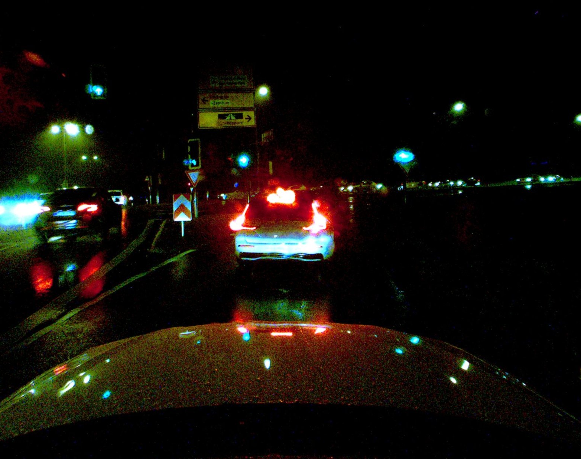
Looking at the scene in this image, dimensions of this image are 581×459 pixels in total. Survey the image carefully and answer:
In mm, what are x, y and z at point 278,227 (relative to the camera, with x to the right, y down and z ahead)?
(-203, -39, 6117)

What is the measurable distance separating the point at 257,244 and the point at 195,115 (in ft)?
34.2

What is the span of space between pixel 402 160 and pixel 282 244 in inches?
610

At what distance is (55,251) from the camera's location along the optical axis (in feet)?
28.8

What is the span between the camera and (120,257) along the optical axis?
25.7ft

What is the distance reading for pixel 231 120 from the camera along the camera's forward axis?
49.2 ft

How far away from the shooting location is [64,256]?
7958 millimetres

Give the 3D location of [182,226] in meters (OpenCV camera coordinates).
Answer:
(-3.80, -0.09, 12.50)

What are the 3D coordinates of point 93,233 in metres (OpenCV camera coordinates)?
(-5.46, 0.12, 9.73)

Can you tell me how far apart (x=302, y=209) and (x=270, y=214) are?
0.73 metres

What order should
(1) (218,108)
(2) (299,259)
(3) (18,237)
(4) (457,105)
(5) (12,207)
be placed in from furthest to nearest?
(4) (457,105) > (1) (218,108) > (5) (12,207) > (3) (18,237) > (2) (299,259)

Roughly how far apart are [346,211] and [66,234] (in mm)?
12715

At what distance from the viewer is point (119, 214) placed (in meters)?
13.0

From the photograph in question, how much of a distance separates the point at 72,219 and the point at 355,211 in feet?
41.5

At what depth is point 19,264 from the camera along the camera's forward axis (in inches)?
281

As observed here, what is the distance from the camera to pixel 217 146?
5934 cm

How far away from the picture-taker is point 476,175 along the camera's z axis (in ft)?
267

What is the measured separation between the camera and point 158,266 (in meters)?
6.89

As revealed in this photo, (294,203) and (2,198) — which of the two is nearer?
(294,203)

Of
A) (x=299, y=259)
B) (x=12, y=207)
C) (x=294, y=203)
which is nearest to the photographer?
(x=294, y=203)

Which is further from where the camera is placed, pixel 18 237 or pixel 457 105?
pixel 457 105

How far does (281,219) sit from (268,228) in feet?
0.88
